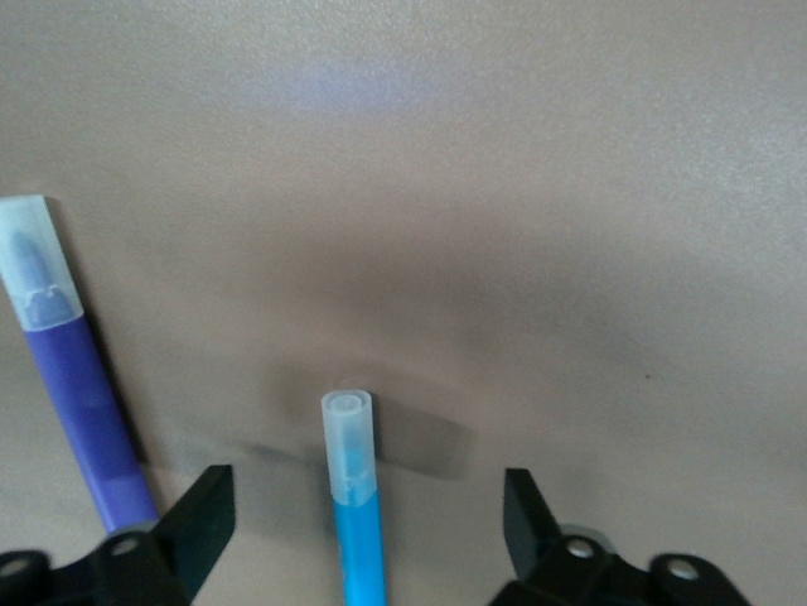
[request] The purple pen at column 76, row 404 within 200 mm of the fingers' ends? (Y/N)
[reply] Y.
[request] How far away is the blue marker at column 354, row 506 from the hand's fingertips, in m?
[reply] 0.010
